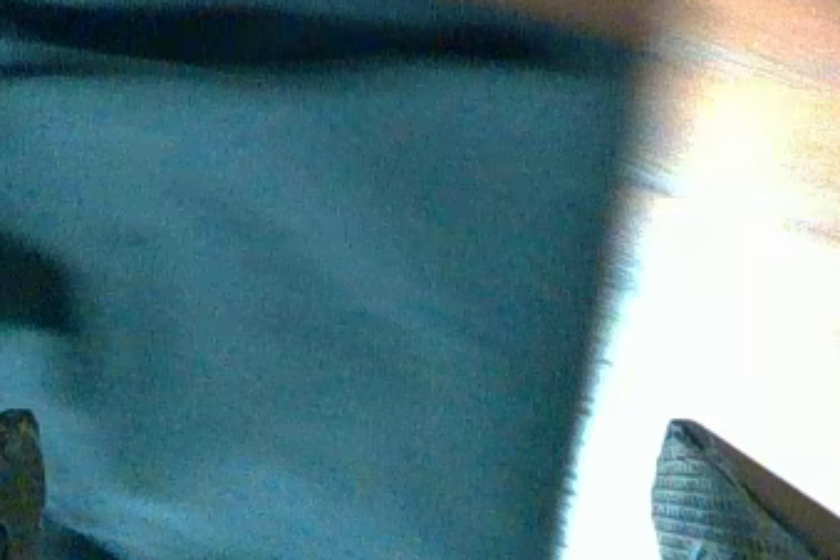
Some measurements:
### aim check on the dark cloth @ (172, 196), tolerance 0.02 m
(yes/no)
no

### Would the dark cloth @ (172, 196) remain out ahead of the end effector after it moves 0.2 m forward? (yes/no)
no

